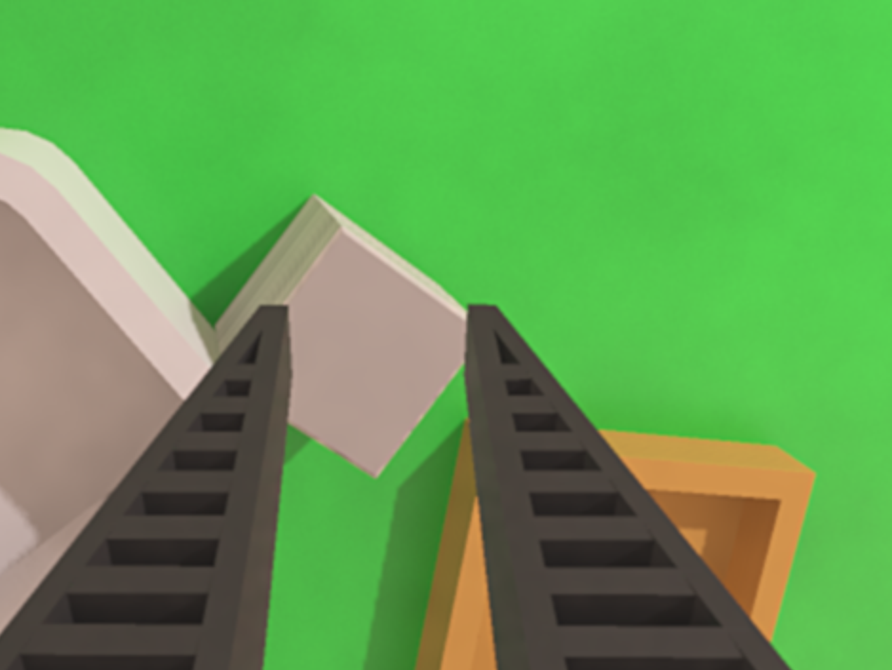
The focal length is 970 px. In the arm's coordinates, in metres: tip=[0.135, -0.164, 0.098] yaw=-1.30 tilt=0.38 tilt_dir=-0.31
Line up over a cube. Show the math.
Cube: at (354, 334)
Going straight down, the gripper lands at: (353, 304)
Error right in the picture ≈ 0.000 m
Error up in the picture ≈ -0.006 m
Picture right, in the arm's axes = (cos(yaw), sin(yaw)) = (cos(-1.30), sin(-1.30)) = (0.267, -0.964)
Picture up, in the arm's axes = (-sin(yaw), cos(yaw)) = (0.964, 0.267)
Move = error right * picture right + error up * picture up = 0.000 * (0.267, -0.964) + (-0.006) * (0.964, 0.267) = (-0.006, -0.002) m
Target = tip + move = (0.135, -0.164) + (-0.006, -0.002) = (0.129, -0.166) m
Distance to move = sqrt((-0.006)^2 + (-0.002)^2) = 0.006 m
Lined up before the move (within 0.02 m)? 0.006 < 0.02, so yes
